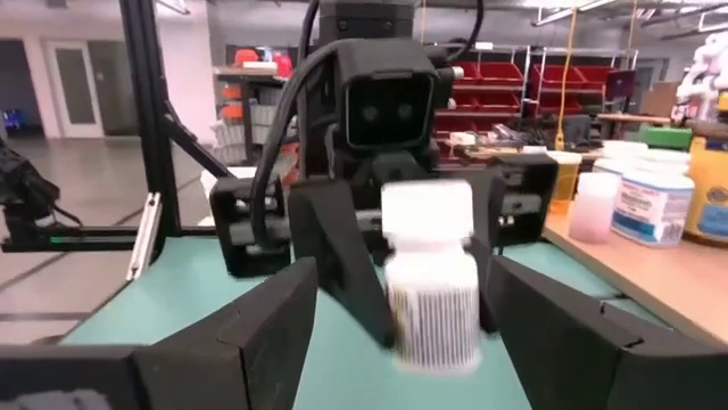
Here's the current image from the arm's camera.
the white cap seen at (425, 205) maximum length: 34 mm
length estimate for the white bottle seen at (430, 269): 70 mm
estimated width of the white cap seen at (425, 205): 24 mm
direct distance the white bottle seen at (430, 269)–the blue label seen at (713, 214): 342 mm
